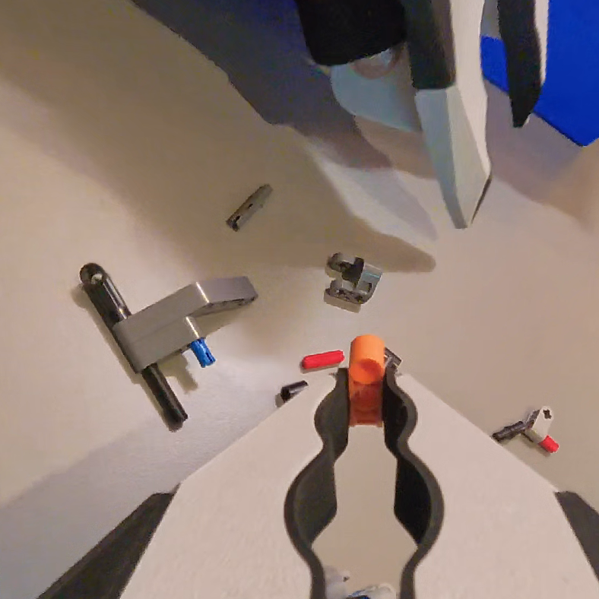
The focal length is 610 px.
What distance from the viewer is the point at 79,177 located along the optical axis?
224mm

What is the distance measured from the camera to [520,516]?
0.269 ft

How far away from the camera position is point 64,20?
25.3 cm

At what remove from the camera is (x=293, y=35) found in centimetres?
30.2

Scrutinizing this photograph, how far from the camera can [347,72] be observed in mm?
249

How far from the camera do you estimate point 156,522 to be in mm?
86

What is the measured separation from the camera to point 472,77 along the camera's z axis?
0.728 ft

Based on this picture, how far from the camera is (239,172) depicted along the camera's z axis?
0.25 metres

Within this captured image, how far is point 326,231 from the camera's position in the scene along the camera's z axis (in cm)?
25.7
